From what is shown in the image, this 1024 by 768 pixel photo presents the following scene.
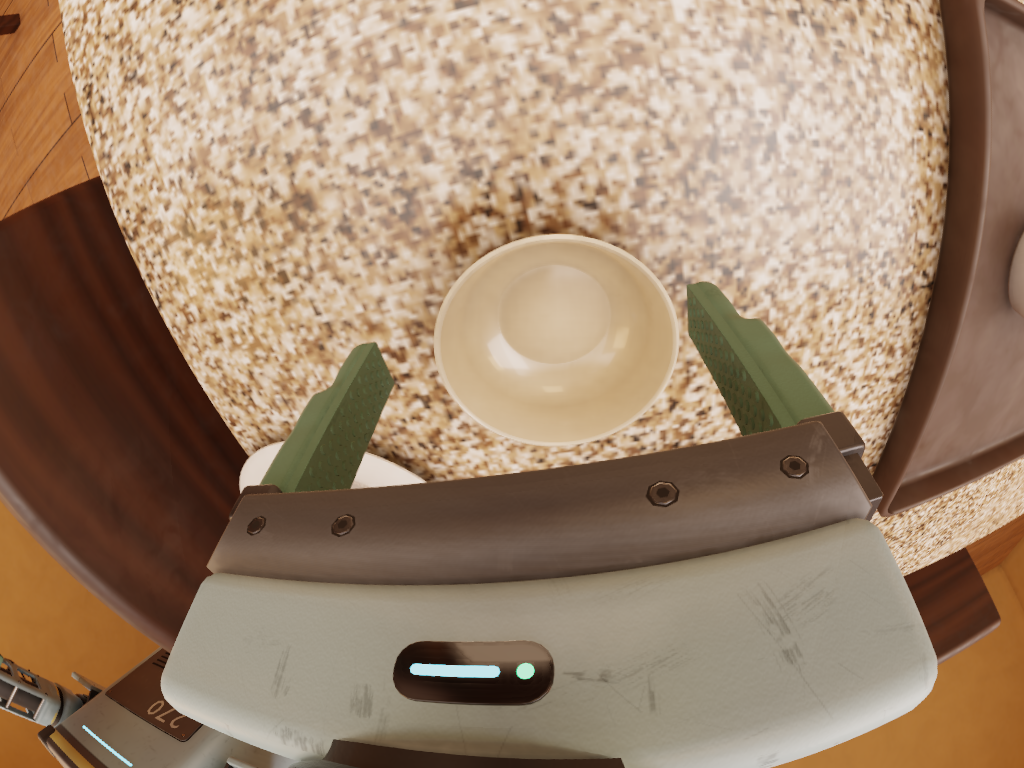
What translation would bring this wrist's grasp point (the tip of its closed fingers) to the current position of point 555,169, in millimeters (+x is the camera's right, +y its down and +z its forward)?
(14, -82, 34)

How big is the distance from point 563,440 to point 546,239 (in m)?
0.105

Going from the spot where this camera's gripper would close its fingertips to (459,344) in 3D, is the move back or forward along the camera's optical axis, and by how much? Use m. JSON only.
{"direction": "forward", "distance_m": 0.060}

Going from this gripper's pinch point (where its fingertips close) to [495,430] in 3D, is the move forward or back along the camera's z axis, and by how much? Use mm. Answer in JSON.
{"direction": "forward", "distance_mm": 67}

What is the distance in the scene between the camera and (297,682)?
4.3 centimetres

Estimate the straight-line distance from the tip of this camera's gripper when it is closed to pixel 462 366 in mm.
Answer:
71

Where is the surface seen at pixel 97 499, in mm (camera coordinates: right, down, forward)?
(-351, 98, 243)

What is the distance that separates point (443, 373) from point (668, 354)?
0.104 metres

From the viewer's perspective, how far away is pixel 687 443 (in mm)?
280

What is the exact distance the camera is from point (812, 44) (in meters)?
0.131

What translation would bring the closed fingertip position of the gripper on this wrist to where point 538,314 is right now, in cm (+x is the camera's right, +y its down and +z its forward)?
(0.7, -1.9, 7.1)

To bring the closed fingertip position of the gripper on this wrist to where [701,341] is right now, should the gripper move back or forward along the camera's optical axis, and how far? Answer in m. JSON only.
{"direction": "back", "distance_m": 0.021}

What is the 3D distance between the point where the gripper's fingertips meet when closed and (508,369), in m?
0.086

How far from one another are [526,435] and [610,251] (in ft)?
0.340

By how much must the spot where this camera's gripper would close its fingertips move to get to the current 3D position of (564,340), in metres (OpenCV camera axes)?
(0.021, -0.006, 0.079)

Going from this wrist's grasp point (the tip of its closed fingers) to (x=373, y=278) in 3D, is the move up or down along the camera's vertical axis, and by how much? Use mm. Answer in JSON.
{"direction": "up", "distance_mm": 39}

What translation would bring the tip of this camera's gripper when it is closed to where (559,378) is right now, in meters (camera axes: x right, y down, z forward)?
(0.020, 0.014, 0.088)

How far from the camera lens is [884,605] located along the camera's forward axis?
3.3 centimetres

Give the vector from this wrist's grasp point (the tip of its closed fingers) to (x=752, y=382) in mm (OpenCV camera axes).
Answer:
(49, 17, -60)

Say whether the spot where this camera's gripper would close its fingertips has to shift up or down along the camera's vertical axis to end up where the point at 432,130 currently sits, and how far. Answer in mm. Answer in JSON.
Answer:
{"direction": "up", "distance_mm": 100}
